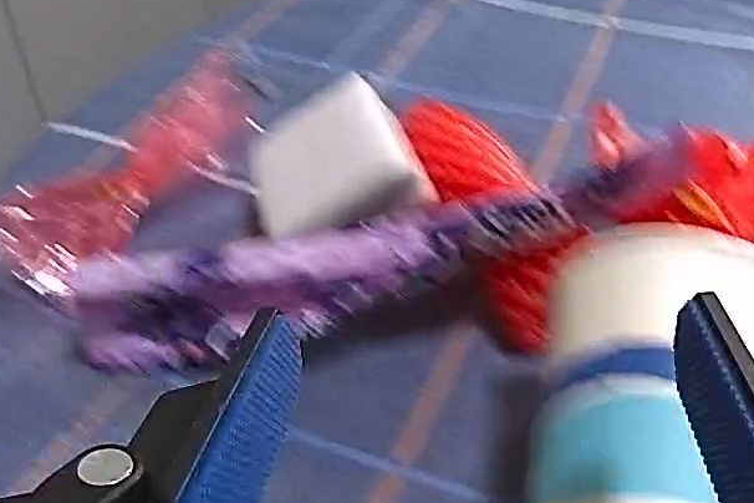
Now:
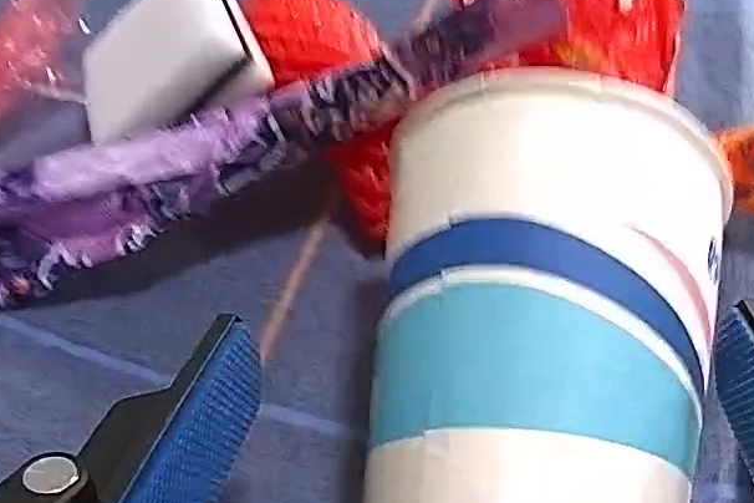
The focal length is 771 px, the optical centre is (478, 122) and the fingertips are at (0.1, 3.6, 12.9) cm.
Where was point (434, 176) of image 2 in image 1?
[593, 305]
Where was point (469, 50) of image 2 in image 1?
[611, 192]
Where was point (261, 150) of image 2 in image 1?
[438, 264]
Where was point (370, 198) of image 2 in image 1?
[518, 308]
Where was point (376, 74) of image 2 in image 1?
[535, 207]
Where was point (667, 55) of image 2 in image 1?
out of view
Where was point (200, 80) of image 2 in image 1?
[371, 191]
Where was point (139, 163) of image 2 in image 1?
[317, 260]
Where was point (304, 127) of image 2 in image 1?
[470, 246]
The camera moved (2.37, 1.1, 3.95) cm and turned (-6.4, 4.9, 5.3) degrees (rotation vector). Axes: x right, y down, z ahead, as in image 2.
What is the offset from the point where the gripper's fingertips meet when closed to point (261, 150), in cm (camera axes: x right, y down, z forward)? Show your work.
In image 1: (438, 264)
Lens distortion: small
With the camera's turn undone = (438, 264) rotated by (6.4, -4.9, -5.3) degrees = (382, 183)
Parallax in x = 382 - 261 = 121 px
Pixels from centre = 382 - 478 = -96 px
Depth = (focal length × move right - pixels from centre × move ahead) / parallax = (771 × 2.37 - (-96) × 3.95) / 121 = (1827.27 - (-379.2)) / 121 = 2206.47 / 121 = 18.2 cm
Right of the camera ≈ -5.3 cm
Down from the camera ≈ 0.7 cm
Offset = (right, down, depth) - fingertips = (-5.3, 0.7, 18.2) - (0.1, 3.6, 12.9) = (-5.4, -2.9, 5.3) cm
Would closing now pinch that exact spot? no
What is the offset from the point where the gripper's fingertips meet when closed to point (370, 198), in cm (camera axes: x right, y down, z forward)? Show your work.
In image 1: (518, 308)
Lens distortion: small
With the camera's turn undone = (518, 308) rotated by (6.4, -4.9, -5.3) degrees = (465, 217)
Parallax in x = 465 - 370 = 95 px
Pixels from centre = 465 - 478 = -13 px
Depth = (focal length × move right - pixels from centre × move ahead) / parallax = (771 × 2.37 - (-13) × 3.95) / 95 = (1827.27 - (-51.35)) / 95 = 1878.62 / 95 = 19.8 cm
Right of the camera = (x - centre x) × depth / focal length = (370 - 478) × 19.8 / 771 = -2.8 cm
Down from the camera = (y - centre y) × depth / focal length = (198 - 122) × 19.8 / 771 = 2.0 cm
Offset = (right, down, depth) - fingertips = (-2.8, 2.0, 19.8) - (0.1, 3.6, 12.9) = (-2.9, -1.6, 6.9) cm
Would closing now pinch that exact spot? no
